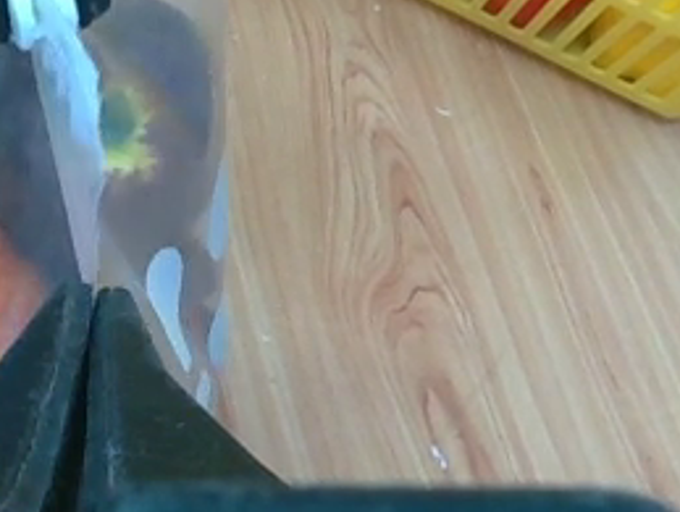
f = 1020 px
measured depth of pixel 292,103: 47.1 cm
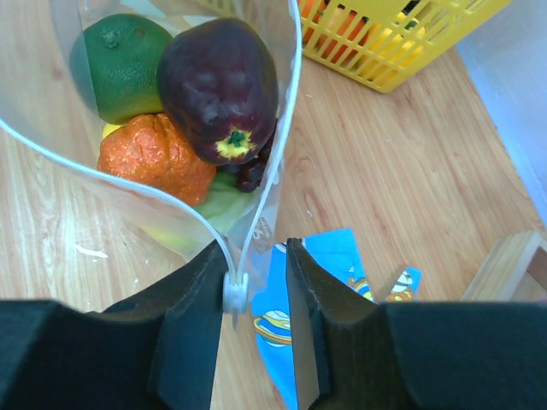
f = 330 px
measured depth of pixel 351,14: 37.0 cm
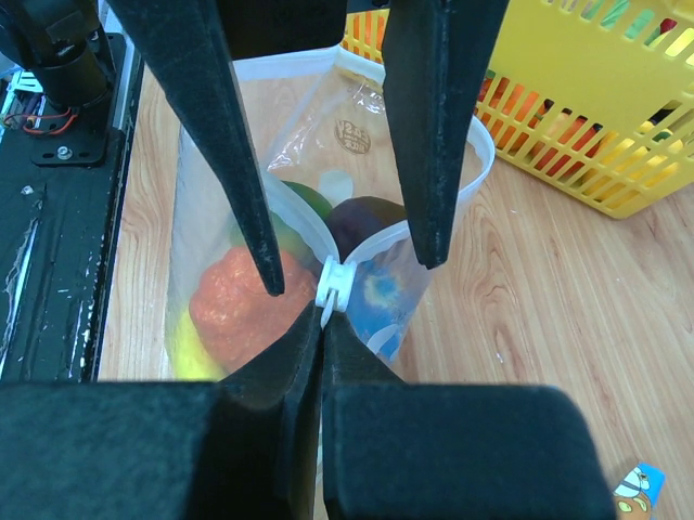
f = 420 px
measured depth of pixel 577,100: 36.7 cm
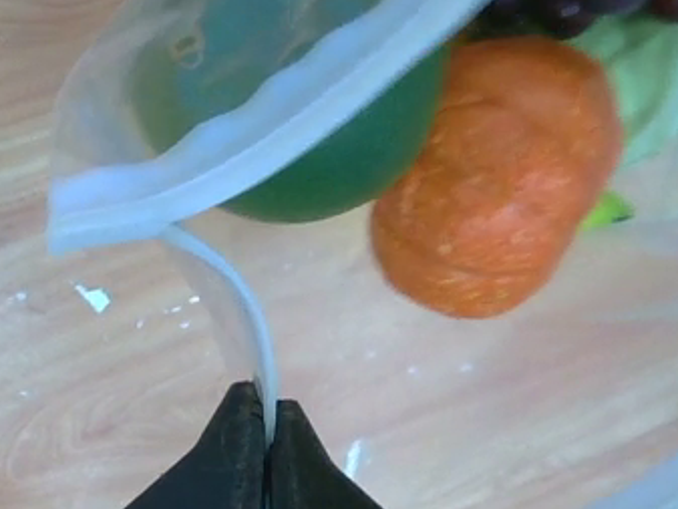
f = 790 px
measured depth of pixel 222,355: 32.2 cm
